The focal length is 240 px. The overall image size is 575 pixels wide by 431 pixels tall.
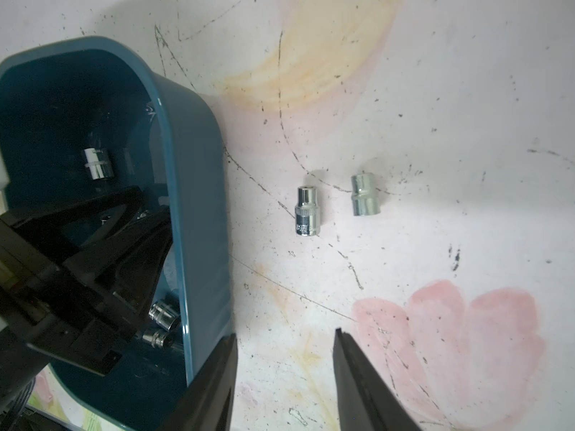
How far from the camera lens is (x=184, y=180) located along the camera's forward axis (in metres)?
0.125

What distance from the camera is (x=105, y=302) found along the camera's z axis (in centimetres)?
13.8

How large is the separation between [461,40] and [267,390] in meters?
0.270

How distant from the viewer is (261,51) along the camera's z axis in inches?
6.18

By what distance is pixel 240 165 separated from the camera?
0.179 metres

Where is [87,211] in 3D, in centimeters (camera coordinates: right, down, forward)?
(-15.0, -0.3, 17.7)

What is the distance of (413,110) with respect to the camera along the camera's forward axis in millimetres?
137

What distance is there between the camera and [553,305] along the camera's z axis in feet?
0.444

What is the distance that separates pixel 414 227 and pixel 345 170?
53 mm

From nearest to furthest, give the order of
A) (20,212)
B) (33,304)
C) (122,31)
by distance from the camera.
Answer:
(33,304)
(20,212)
(122,31)

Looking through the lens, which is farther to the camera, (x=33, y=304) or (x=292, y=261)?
(x=292, y=261)

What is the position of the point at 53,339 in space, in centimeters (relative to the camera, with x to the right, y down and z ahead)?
(-11.4, 5.6, 11.5)

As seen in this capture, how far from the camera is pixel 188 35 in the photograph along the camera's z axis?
171 millimetres

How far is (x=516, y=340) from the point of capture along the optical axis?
0.145 metres

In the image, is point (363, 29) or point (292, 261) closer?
point (363, 29)

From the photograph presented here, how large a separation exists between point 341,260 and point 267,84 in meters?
0.122

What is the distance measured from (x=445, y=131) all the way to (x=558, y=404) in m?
0.161

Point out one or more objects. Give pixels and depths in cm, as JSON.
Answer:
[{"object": "mat", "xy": [464, 112], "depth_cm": 13.0}, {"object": "bright socket", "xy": [308, 216], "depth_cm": 15.5}, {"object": "dull socket", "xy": [364, 194], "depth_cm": 14.2}]
